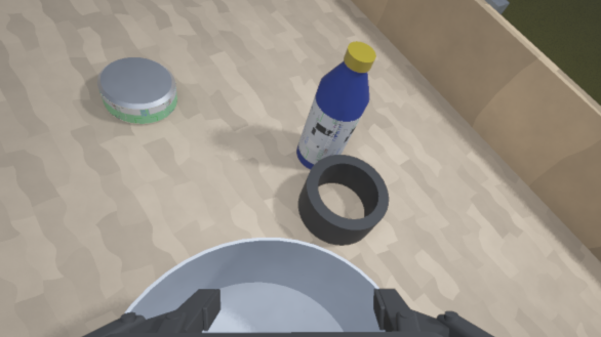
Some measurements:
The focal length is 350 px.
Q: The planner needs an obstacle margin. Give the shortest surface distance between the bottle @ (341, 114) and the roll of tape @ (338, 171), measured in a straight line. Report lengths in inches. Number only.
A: 0.2
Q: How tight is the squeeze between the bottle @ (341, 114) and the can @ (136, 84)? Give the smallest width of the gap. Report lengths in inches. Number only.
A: 6.5
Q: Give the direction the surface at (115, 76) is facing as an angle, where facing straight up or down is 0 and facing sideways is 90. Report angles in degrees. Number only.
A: 0
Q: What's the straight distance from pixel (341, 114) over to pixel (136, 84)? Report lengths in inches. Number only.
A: 9.8
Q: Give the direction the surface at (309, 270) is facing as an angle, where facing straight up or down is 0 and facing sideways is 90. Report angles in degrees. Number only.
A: 90
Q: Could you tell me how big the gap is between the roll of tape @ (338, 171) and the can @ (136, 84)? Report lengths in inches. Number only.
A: 7.6
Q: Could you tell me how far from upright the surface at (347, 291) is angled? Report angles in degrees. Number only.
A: 0
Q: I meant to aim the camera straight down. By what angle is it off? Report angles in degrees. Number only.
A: 36
